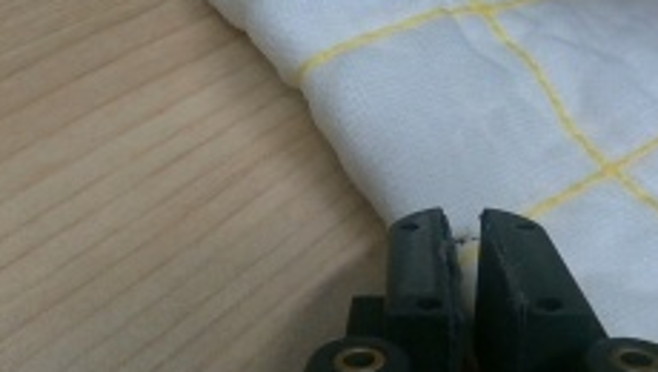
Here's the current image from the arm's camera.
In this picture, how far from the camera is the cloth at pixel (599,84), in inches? 5.1 in
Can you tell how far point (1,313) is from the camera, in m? 0.106 m
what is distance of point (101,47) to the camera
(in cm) 14.1 cm
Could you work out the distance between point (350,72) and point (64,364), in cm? 6.8 cm
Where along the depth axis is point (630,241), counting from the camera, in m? 0.100 m
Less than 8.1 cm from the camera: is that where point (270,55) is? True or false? false
